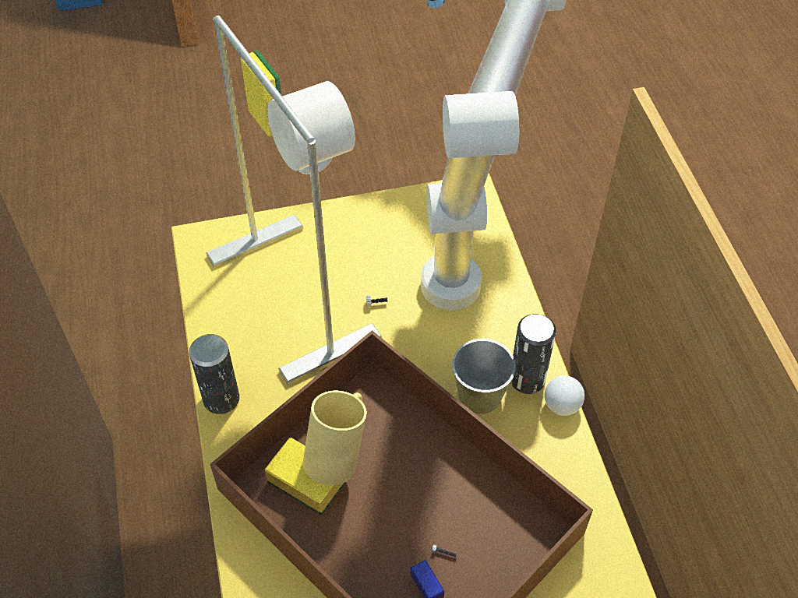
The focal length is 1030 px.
Input: For a 0.03 metres opening, is the ball near (564, 395) narrow enough?
A) No
B) Yes
Output: A
Input: How wide does the hand have to open to take the can near (214, 373)?
A) 0.09 metres
B) 0.05 metres
Output: B
Input: Estimate the distance that separates the block near (426, 581) and the cup near (482, 374).
A) 0.16 metres
B) 0.33 metres
Output: B
